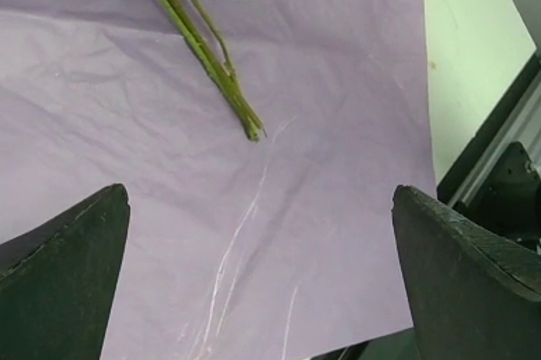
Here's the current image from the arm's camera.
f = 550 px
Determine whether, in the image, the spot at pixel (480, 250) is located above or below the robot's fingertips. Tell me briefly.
The spot at pixel (480, 250) appears below the robot's fingertips in the image.
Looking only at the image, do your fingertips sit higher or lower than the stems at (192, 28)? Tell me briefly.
In the image, the fingertips appear lower than the stems at (192, 28).
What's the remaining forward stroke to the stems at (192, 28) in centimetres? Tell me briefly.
Looking down the gripper's axis, the fingertips are behind the stems at (192, 28) by 25.8 cm.
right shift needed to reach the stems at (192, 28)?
no
